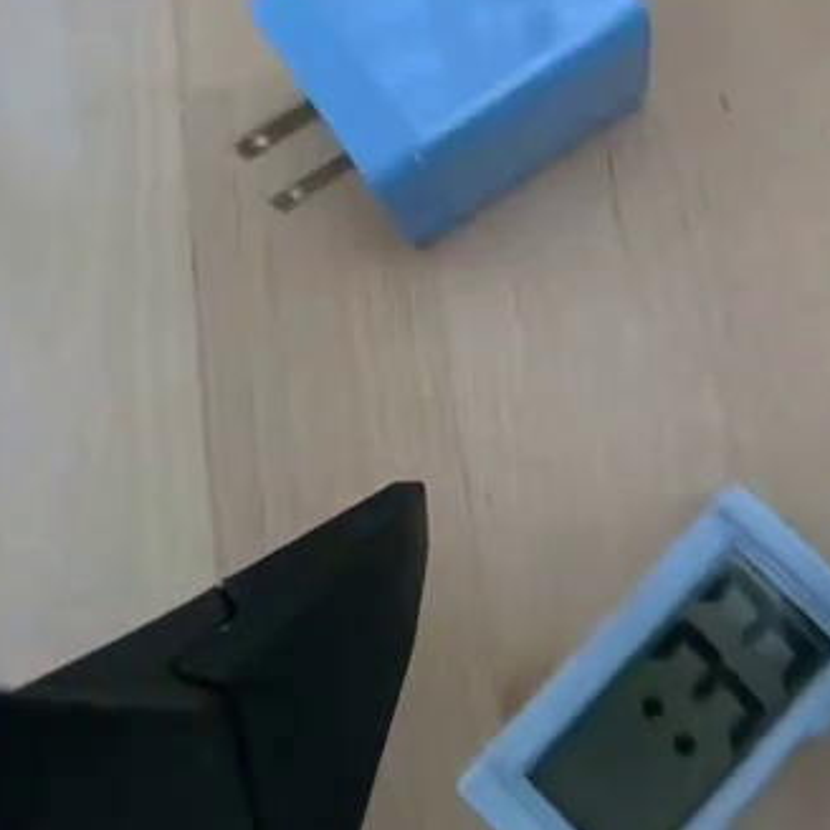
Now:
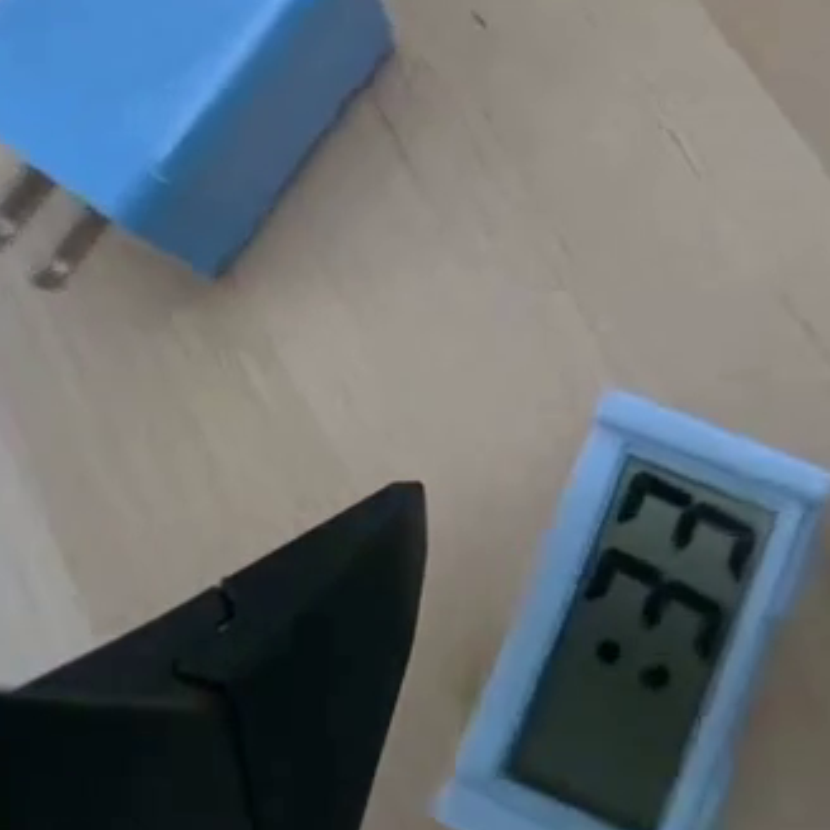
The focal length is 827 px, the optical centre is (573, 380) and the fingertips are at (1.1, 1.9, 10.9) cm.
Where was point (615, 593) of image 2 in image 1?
[677, 660]
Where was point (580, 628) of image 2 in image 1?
[636, 679]
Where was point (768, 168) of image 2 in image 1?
out of view
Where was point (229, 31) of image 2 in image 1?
[520, 55]
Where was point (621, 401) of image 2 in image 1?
[742, 498]
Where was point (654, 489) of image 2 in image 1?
[742, 585]
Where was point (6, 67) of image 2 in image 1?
[323, 18]
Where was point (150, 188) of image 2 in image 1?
[405, 164]
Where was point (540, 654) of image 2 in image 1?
[594, 688]
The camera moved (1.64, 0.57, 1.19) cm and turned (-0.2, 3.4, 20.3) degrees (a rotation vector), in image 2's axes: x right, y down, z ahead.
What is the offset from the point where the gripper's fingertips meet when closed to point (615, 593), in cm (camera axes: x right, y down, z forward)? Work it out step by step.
In image 1: (677, 660)
Lens distortion: small
Without the rotation = (677, 660) rotated by (0.2, -3.4, -20.3) degrees = (717, 610)
Disparity in x = 717 − 615 = 102 px
Pixels from centre = 717 − 573 = 144 px
Depth = (focal length × move right − pixels from centre × move ahead) ÷ disparity = (827 × 1.64 − 144 × 1.19) ÷ 102 = (1356.28 − 171.36) ÷ 102 = 1184.92 ÷ 102 = 11.6 cm
Right of the camera = (x − centre x) × depth ÷ focal length = (615 − 573) × 11.6 ÷ 827 = 0.6 cm
Down from the camera = (y − centre y) × depth ÷ focal length = (593 − 380) × 11.6 ÷ 827 = 3.0 cm
Offset = (right, down, depth) − fingertips = (0.6, 3.0, 11.6) − (1.1, 1.9, 10.9) = (-0.5, 1.1, 0.7) cm
Would closing now pinch that exact spot? maybe
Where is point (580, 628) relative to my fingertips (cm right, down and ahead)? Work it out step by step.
In image 1: (636, 679)
Lens distortion: small
Without the rotation = (636, 679) rotated by (0.2, -3.4, -20.3) degrees = (686, 642)
Disparity in x = 686 − 580 = 106 px
Pixels from centre = 686 − 573 = 113 px
Depth = (focal length × move right − pixels from centre × move ahead) ÷ disparity = (827 × 1.64 − 113 × 1.19) ÷ 106 = (1356.28 − 134.47) ÷ 106 = 1221.81 ÷ 106 = 11.5 cm
Right of the camera = (x − centre x) × depth ÷ focal length = (580 − 573) × 11.5 ÷ 827 = 0.1 cm
Down from the camera = (y − centre y) × depth ÷ focal length = (628 − 380) × 11.5 ÷ 827 = 3.4 cm
Offset = (right, down, depth) − fingertips = (0.1, 3.4, 11.5) − (1.1, 1.9, 10.9) = (-1.0, 1.5, 0.6) cm
Would closing now pinch that exact spot? maybe
